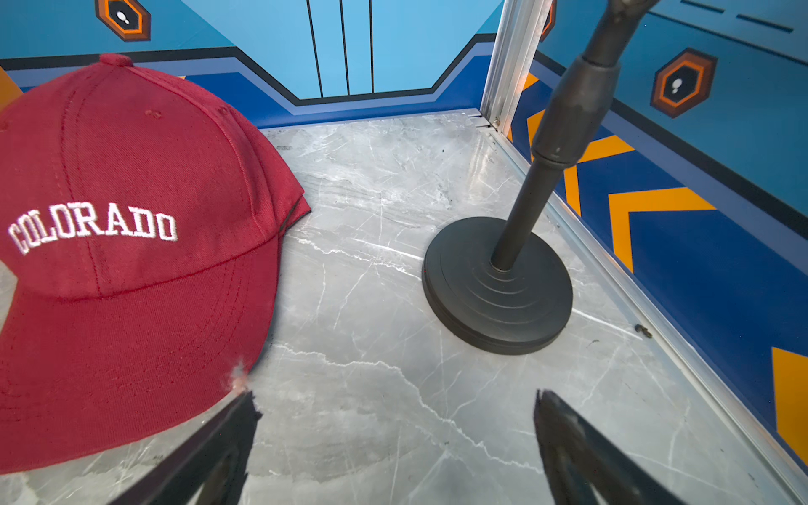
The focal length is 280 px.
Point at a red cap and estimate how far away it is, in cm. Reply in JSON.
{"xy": [152, 200], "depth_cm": 16.5}
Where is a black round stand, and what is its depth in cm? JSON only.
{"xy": [506, 311], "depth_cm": 19.8}
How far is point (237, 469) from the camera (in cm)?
8.4
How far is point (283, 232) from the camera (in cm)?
25.0
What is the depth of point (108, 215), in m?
0.155
